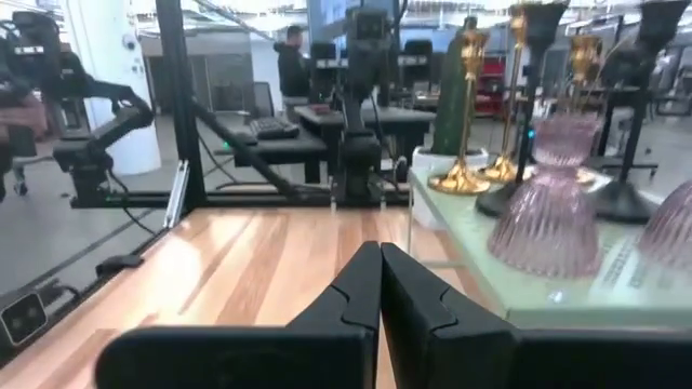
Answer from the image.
Question: distance camera the point at (314, 113)
Use inches. Tell me briefly.
Answer: Roughly 49.5 in from the viewpoint.

Question: distance camera the point at (117, 183)
Use inches. Tell me briefly.
Answer: Roughly 31.5 in from the viewpoint.

Question: distance camera the point at (505, 303)
Use inches. Tell me briefly.
Answer: Roughly 7.2 in from the viewpoint.

Question: distance camera the point at (377, 233)
Use inches. Tell me briefly.
Answer: Roughly 24.9 in from the viewpoint.

Question: distance camera the point at (537, 129)
Use inches. Tell me briefly.
Answer: Roughly 8.5 in from the viewpoint.

Question: distance camera the point at (613, 191)
Use inches. Tell me briefly.
Answer: Roughly 11.8 in from the viewpoint.

